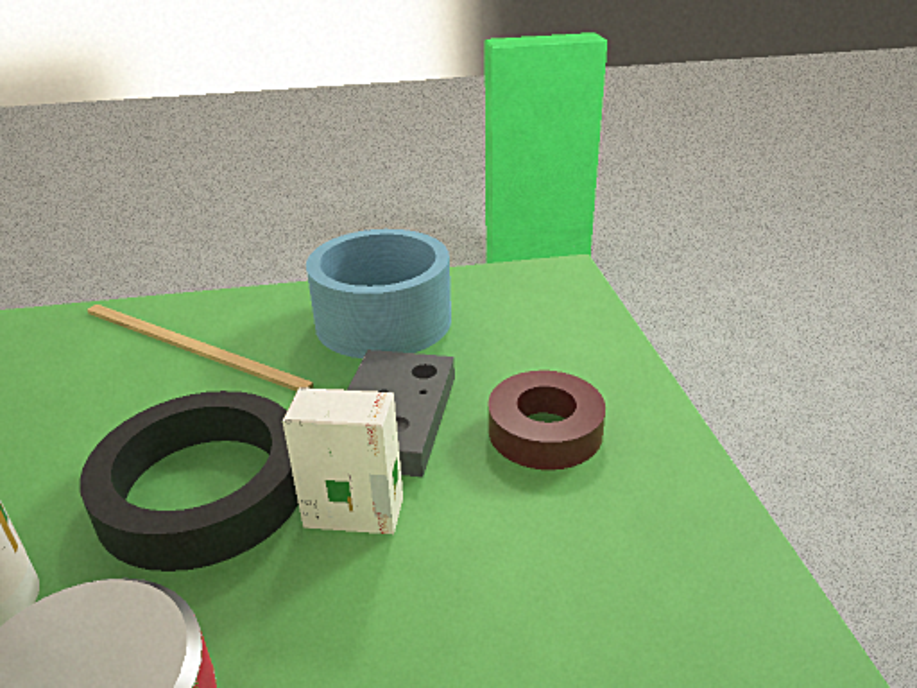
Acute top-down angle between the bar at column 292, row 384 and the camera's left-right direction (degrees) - 31 degrees
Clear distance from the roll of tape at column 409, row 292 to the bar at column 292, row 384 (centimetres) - 3.7 cm
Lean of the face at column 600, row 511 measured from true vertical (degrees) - 90 degrees
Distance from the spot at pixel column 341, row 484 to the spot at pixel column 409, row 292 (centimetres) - 15.4 cm
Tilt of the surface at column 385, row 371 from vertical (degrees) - 90 degrees
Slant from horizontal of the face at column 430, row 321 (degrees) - 90 degrees
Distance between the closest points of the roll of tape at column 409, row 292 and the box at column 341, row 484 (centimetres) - 12.0 cm
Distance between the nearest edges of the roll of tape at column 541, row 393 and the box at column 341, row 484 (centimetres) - 5.9 cm
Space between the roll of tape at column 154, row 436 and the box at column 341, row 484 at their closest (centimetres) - 0.7 cm
